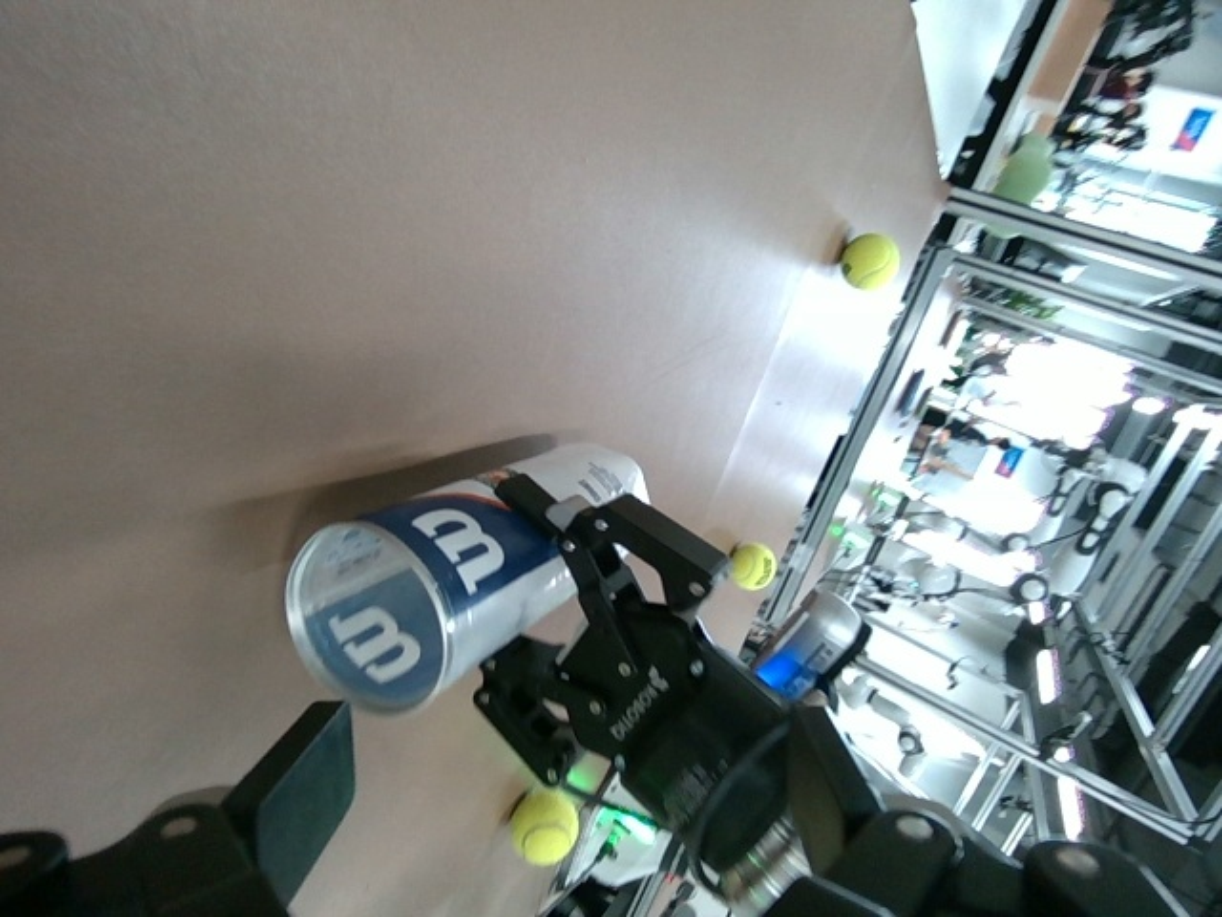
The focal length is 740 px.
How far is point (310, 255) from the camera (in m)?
0.244
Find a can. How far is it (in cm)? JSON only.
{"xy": [409, 593], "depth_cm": 26.0}
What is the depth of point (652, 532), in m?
0.302
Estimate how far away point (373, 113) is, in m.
0.241
